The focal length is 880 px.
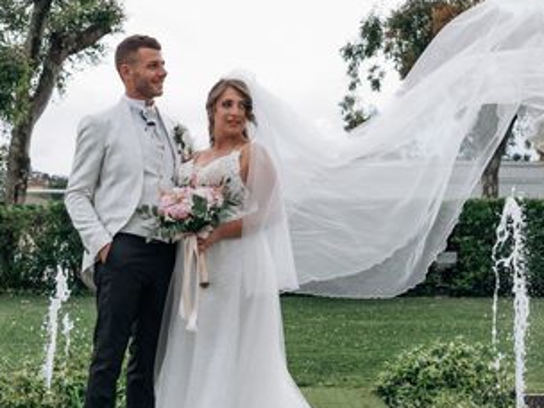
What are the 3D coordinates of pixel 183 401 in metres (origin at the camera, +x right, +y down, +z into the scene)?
(-0.53, 1.18, 5.19)

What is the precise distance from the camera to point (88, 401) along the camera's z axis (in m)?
5.00

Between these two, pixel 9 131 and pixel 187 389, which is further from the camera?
pixel 9 131

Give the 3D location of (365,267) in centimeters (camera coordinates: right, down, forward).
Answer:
(62, 43, 589)

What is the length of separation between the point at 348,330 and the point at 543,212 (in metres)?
7.20

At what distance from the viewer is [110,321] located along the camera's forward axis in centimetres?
498

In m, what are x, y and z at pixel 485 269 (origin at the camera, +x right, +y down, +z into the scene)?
(4.17, 1.29, 17.50)

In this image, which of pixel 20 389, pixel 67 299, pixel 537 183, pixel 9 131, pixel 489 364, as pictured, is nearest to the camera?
pixel 20 389

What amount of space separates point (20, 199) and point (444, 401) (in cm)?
1739

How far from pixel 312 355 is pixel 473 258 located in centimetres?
845

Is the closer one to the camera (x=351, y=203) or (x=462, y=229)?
(x=351, y=203)

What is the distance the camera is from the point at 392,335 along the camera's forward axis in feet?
38.0

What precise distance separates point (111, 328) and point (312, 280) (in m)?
1.62

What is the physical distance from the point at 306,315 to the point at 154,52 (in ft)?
27.8

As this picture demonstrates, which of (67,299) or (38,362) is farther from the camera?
(67,299)

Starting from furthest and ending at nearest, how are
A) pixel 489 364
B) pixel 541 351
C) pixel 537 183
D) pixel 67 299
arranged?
pixel 537 183, pixel 67 299, pixel 541 351, pixel 489 364

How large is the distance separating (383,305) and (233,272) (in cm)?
1011

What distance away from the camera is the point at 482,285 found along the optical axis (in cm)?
1743

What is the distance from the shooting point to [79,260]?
1708 cm

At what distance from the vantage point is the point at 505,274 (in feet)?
58.5

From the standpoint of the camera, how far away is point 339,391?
819 centimetres

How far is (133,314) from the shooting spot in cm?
509

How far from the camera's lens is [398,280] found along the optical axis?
5.83 m
